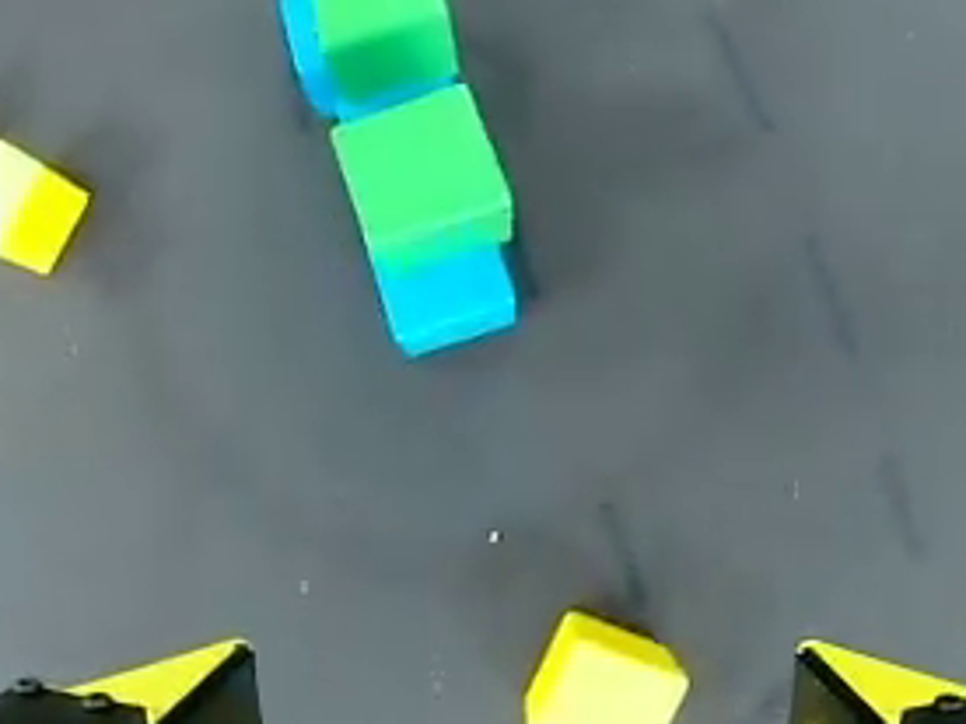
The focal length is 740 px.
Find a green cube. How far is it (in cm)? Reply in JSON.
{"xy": [425, 173], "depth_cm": 14.2}
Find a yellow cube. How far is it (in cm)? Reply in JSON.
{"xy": [12, 208], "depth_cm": 16.6}
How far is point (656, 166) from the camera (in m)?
0.205
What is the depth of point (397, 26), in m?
0.145
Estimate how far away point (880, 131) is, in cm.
20.9
